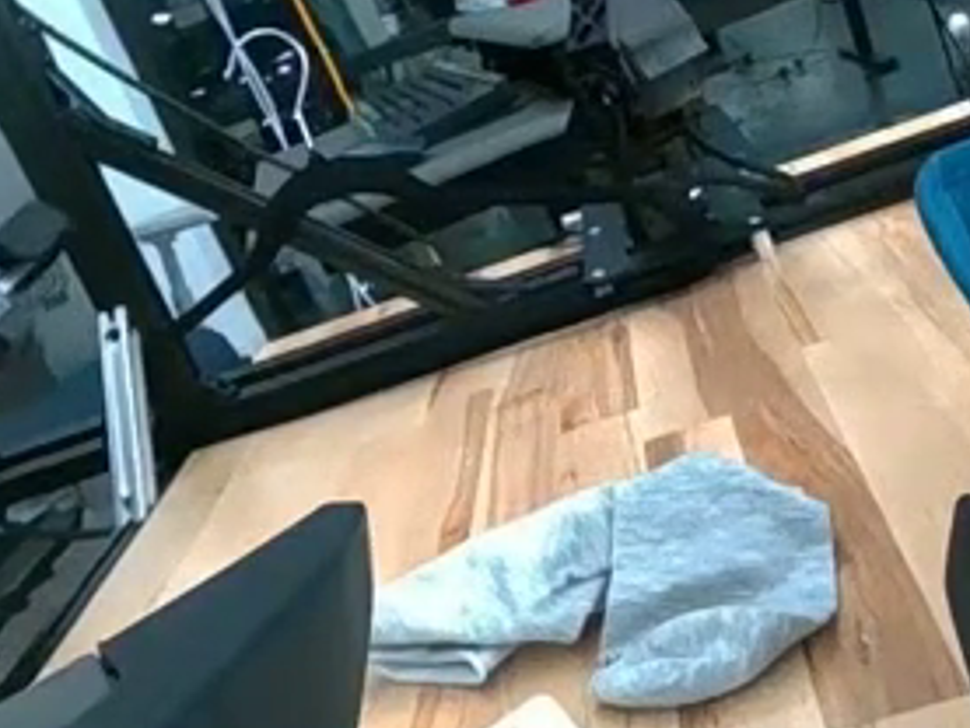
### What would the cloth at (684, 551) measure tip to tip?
0.169m.

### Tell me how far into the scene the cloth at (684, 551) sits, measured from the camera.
Around 0.418m.

